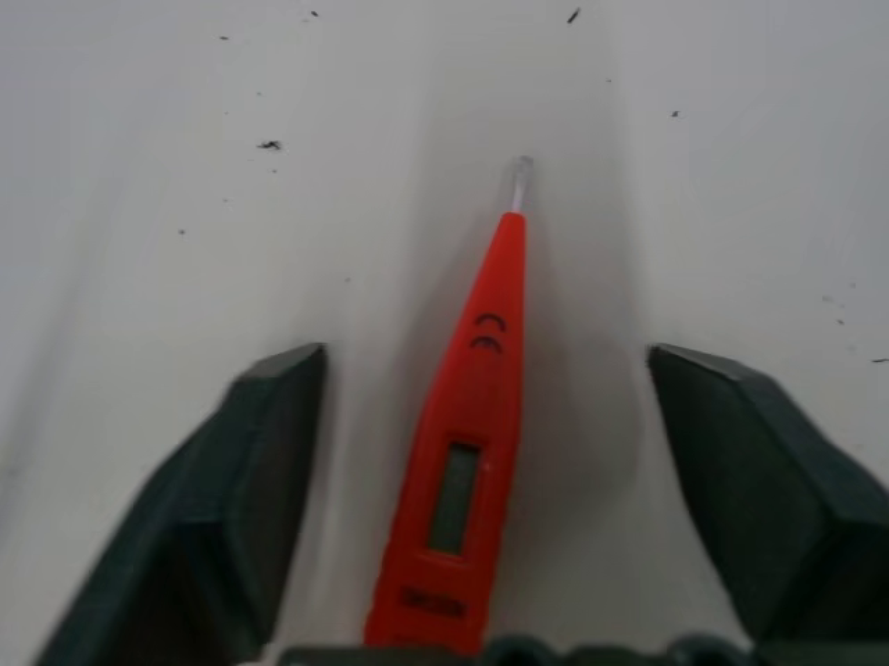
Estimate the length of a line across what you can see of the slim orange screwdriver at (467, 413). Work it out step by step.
Physical size ≈ 1.5 cm
Endpoints: (424, 403), (520, 427)
Size in the image = √((520 - 424)² + (427 - 403)²) = 99 px
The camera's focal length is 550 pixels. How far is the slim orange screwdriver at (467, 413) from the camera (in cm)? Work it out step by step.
Distance = focal length × physical size / size in the image = 550 × 1.5 / 99 = 8.3 cm
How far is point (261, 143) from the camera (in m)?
0.12
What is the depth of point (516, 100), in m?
0.12
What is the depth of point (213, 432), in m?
0.07
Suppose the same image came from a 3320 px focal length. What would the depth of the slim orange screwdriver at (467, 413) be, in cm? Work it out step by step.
Distance = focal length × physical size / size in the image = 3320 × 1.5 / 99 = 50.3 cm
